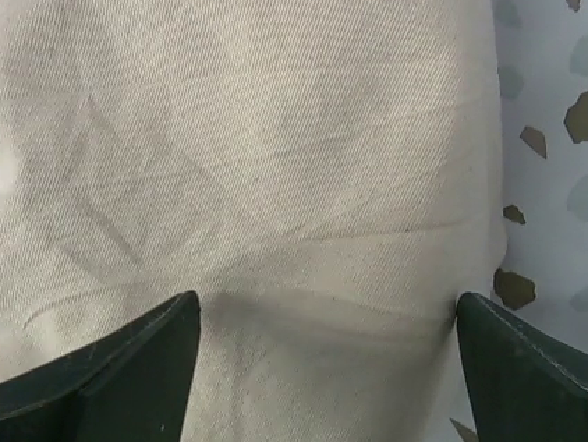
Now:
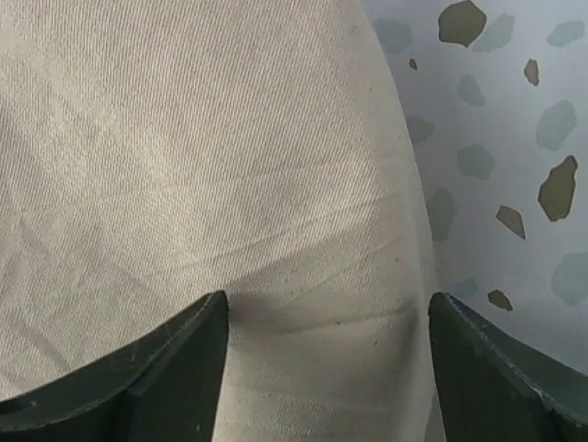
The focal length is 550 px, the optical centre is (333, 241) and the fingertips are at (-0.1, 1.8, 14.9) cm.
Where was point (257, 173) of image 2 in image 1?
[342, 63]
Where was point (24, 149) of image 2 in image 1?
[97, 21]
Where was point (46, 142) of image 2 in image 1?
[121, 15]
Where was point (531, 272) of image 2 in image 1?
[548, 190]
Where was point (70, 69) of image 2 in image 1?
out of view
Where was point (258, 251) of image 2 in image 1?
[331, 148]
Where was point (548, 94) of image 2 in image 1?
[587, 20]
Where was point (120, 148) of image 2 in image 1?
[200, 26]
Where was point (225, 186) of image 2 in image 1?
[307, 74]
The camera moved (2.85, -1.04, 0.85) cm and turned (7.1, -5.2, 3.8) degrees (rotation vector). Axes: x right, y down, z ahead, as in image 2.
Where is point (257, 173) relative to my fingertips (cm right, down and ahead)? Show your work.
Same point in image 1: (342, 63)
Lens distortion: small
With the camera's turn undone = (342, 63) rotated by (-7.1, 5.2, -3.8) degrees = (382, 133)
Shift in x = 382 - 257 = 125 px
Pixels from centre = 382 - 333 = 49 px
Depth = (focal length * move right - pixels from centre * move ahead) / shift = (550 * 2.85 - 49 * 0.85) / 125 = (1567.5 - 41.65) / 125 = 1525.85 / 125 = 12.2 cm
Right of the camera = (x - centre x) * depth / focal length = (257 - 333) * 12.2 / 550 = -1.7 cm
Down from the camera = (y - centre y) * depth / focal length = (173 - 241) * 12.2 / 550 = -1.5 cm
Offset = (right, down, depth) - fingertips = (-1.7, -1.5, 12.2) - (-0.1, 1.8, 14.9) = (-1.6, -3.3, -2.7) cm
Would the fingertips close on that exact spot? no
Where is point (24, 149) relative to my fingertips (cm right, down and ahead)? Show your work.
Same point in image 1: (97, 21)
Lens distortion: small
With the camera's turn undone = (97, 21) rotated by (-7.1, 5.2, -3.8) degrees = (151, 116)
Shift in x = 151 - 24 = 127 px
Pixels from centre = 151 - 333 = -182 px
Depth = (focal length * move right - pixels from centre * move ahead) / shift = (550 * 2.85 - (-182) * 0.85) / 127 = (1567.5 - (-154.7)) / 127 = 1722.2 / 127 = 13.6 cm
Right of the camera = (x - centre x) * depth / focal length = (24 - 333) * 13.6 / 550 = -7.6 cm
Down from the camera = (y - centre y) * depth / focal length = (149 - 241) * 13.6 / 550 = -2.3 cm
Offset = (right, down, depth) - fingertips = (-7.6, -2.3, 13.6) - (-0.1, 1.8, 14.9) = (-7.5, -4.1, -1.3) cm
Would the fingertips close on that exact spot? no
